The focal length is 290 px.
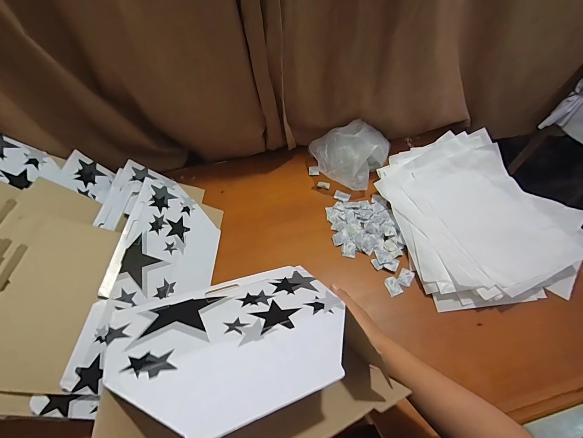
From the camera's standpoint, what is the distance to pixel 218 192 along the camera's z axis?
794 mm

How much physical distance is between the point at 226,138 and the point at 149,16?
0.304 metres

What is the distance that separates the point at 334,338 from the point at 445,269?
381 mm

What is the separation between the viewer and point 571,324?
566 millimetres

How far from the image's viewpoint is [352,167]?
71.7 centimetres

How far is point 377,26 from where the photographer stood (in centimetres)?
57.3

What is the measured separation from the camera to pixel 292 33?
1.887ft

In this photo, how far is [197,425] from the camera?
9.55 inches

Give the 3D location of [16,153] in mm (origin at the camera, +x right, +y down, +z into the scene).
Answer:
(-547, -131, 571)

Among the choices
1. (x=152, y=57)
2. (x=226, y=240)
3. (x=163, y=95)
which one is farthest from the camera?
(x=226, y=240)

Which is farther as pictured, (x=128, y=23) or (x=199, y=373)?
(x=128, y=23)

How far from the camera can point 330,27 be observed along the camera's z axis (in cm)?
59.3

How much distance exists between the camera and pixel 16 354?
17.13 inches

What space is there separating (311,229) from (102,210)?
0.466 metres

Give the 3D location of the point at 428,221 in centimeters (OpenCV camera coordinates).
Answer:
(32.1, 0.6, 67.3)

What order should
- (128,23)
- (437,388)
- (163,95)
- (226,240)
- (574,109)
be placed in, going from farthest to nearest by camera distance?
(574,109)
(226,240)
(163,95)
(128,23)
(437,388)

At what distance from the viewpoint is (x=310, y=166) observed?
83.7 centimetres

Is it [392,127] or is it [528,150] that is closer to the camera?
[392,127]

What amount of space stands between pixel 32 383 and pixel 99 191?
1.270 feet

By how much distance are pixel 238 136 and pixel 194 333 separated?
55.9 cm

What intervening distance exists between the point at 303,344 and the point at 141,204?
1.562ft

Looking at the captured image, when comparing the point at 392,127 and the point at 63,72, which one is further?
the point at 392,127

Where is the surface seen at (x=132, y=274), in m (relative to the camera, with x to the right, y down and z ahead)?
(-0.306, 0.107, 0.554)
